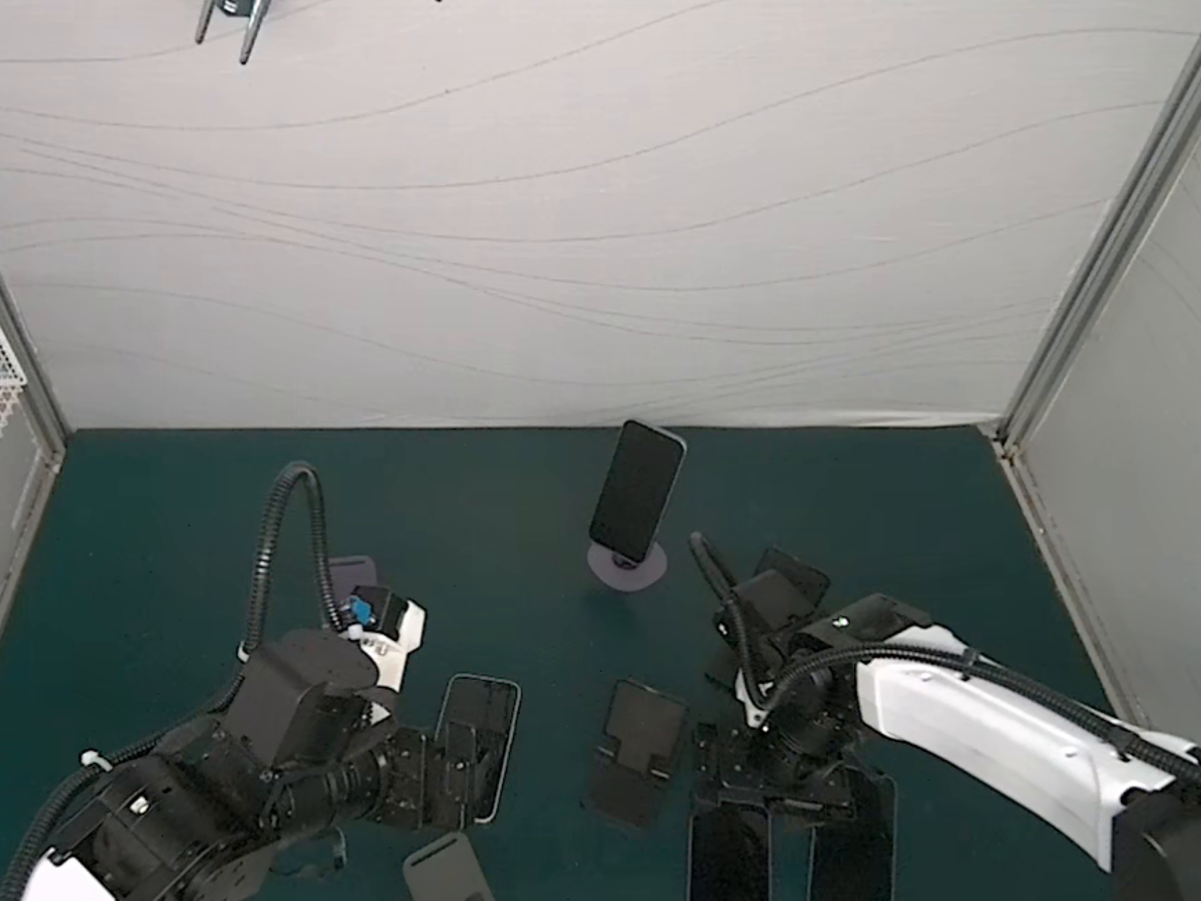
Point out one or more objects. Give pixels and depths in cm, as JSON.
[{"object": "dark centre stand", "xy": [633, 763], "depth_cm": 91.5}, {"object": "back centre phone", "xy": [641, 476], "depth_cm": 100.2}]
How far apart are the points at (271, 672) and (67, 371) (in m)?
0.826
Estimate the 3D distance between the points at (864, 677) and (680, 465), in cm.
40.5
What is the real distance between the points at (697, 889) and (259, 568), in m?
0.550
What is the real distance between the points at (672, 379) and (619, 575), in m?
0.265
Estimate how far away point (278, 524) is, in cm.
52.5
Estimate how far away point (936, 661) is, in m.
0.590
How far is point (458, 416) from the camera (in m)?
1.275
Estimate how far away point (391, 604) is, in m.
0.639
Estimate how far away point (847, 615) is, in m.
0.664
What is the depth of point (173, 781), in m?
0.510
